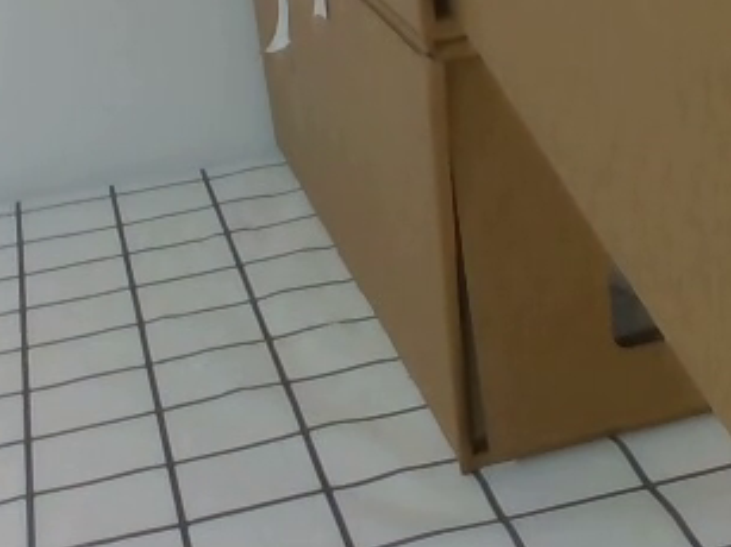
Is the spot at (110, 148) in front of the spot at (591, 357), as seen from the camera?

no

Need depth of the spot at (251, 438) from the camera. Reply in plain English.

In camera coordinates, the spot at (251, 438) has a depth of 492 millimetres.

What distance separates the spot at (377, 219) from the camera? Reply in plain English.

The spot at (377, 219) lies at roughly 513 millimetres from the camera.

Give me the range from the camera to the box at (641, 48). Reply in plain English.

Relative to the camera, the box at (641, 48) sits at a depth of 261 millimetres.

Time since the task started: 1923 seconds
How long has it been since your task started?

It has been 1923 seconds since the task started.

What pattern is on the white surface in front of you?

It has a grid of dark lines.

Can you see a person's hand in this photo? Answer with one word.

No

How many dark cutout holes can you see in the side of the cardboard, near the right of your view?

There is one dark cutout hole there.

